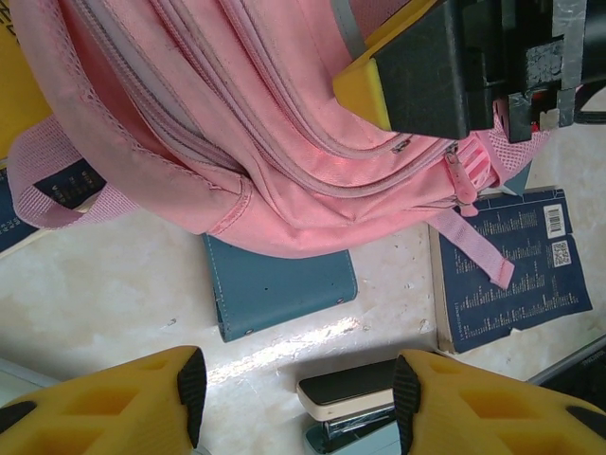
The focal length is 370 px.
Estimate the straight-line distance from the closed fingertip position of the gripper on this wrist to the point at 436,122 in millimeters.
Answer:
116

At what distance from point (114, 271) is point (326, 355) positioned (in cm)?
16.6

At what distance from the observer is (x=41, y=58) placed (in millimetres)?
146

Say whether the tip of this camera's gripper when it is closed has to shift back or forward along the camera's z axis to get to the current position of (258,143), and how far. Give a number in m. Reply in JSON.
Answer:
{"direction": "forward", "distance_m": 0.088}

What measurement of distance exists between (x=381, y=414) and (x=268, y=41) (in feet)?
0.869

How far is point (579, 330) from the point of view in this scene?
16.96 inches

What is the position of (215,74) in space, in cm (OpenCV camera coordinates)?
(-3.6, -6.5, 15.7)

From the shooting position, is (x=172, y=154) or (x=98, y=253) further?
(x=98, y=253)

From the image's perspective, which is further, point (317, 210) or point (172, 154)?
point (317, 210)

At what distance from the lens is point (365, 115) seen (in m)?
0.176

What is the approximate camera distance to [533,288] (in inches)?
14.67

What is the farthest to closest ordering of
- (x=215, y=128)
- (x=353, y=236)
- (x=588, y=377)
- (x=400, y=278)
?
(x=588, y=377) > (x=400, y=278) > (x=353, y=236) > (x=215, y=128)

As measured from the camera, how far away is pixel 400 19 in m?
0.165

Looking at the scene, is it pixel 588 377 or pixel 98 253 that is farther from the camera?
pixel 588 377

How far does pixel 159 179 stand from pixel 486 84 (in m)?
0.146

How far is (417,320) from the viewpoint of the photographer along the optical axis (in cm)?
32.7

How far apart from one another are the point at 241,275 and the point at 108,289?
82 millimetres

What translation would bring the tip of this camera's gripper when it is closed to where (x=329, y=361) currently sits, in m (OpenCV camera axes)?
(0.022, 0.071, 0.199)

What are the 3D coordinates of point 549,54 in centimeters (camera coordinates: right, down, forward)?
(9.1, -6.3, 13.3)

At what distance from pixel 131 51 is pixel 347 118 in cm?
10.2

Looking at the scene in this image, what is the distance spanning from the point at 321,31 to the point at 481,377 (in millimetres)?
153

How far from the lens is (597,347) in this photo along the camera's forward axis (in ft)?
1.443

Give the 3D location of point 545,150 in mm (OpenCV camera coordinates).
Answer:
(266, -83, 397)

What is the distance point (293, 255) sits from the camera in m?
0.238

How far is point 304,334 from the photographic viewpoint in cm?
28.2

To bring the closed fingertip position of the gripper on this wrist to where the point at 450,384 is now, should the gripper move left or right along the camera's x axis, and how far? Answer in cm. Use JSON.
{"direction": "right", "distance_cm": 2.7}

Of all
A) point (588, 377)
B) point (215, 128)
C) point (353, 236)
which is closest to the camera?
point (215, 128)
